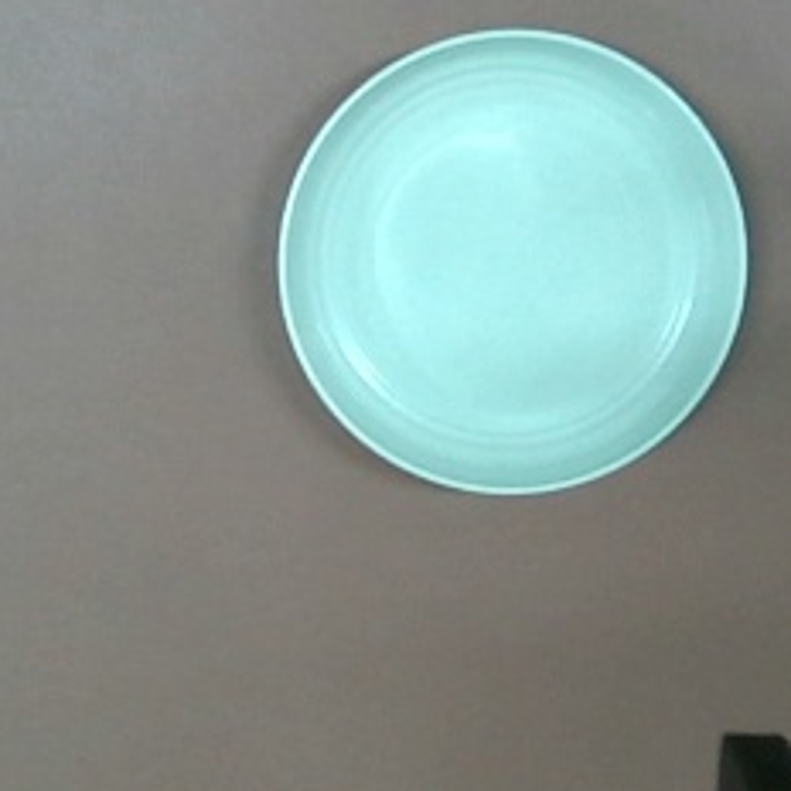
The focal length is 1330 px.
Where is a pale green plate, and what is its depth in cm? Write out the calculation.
Position in the image: (513, 226)
Endpoints: (281, 262), (744, 262)
Apparent span = 744 - 281 = 463 px
True span ~ 18.5 cm
Depth = focal length * true span / apparent span = 1330 * 18.5 / 463 = 53.1 cm
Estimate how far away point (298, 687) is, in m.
0.573
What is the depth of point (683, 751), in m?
0.588
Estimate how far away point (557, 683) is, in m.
0.570
